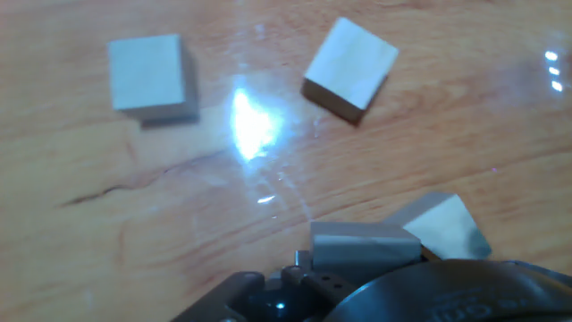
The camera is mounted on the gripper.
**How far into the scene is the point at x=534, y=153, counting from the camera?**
33.4cm

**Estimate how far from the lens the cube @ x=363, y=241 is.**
17.9cm

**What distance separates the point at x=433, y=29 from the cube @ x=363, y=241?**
23.2cm

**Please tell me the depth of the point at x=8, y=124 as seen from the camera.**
32.7cm

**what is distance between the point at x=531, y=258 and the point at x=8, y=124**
43.7cm

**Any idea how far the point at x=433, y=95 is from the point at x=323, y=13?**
11.3cm

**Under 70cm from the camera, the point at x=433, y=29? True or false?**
true

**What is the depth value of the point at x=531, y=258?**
33.0cm

